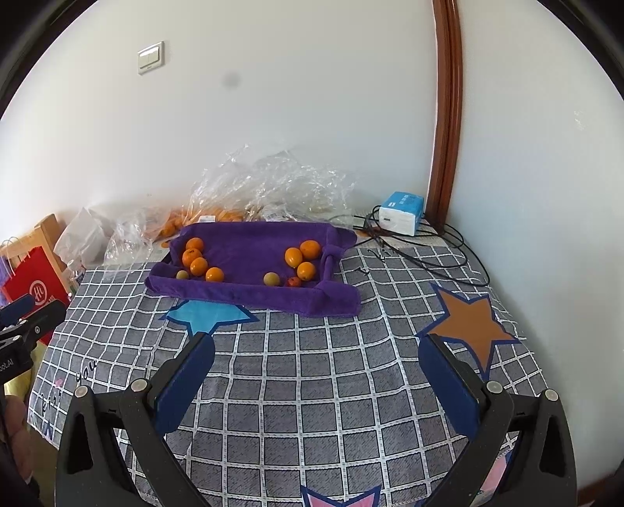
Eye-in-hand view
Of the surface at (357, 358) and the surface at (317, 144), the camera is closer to the surface at (357, 358).
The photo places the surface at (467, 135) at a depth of 46 centimetres.
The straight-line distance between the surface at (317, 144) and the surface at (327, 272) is 37 centimetres.
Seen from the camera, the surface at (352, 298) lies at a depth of 34 centimetres.
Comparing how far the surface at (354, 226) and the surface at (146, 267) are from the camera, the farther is the surface at (354, 226).
